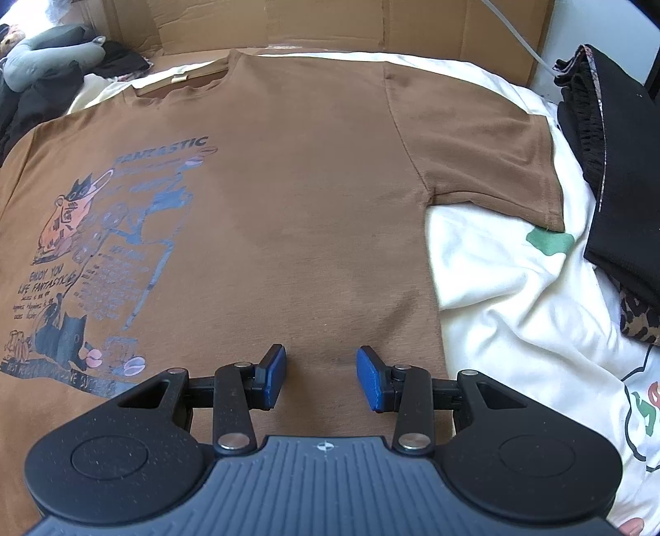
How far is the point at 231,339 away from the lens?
17.5 centimetres

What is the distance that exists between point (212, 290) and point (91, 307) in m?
0.11

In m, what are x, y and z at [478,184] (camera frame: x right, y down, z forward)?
(0.120, -0.078, 0.219)

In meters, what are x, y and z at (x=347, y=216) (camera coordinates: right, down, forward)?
(0.013, -0.046, 0.213)

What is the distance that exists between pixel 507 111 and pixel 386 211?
222 millimetres

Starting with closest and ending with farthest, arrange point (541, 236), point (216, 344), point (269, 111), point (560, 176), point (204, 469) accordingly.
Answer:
1. point (204, 469)
2. point (216, 344)
3. point (541, 236)
4. point (560, 176)
5. point (269, 111)

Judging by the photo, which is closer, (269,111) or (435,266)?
(435,266)

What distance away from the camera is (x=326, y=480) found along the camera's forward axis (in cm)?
4.7

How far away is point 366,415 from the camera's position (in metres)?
0.15

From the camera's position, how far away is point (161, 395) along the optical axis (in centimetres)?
7.9

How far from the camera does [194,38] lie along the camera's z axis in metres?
0.45

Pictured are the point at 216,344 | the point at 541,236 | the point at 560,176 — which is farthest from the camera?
the point at 560,176

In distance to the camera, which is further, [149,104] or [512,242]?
[149,104]

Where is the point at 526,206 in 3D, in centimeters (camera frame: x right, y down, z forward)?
(16.2, -6.2, 20.9)

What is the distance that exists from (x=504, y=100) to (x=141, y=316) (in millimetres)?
418

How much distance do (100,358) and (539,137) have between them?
44.7cm

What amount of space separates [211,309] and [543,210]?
264 mm

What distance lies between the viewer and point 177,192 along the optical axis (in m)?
0.23

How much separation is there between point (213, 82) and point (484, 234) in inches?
14.65

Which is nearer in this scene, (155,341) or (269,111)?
(155,341)

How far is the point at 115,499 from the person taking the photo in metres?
0.03

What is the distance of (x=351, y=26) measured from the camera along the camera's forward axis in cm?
35.9

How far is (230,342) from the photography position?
174 millimetres
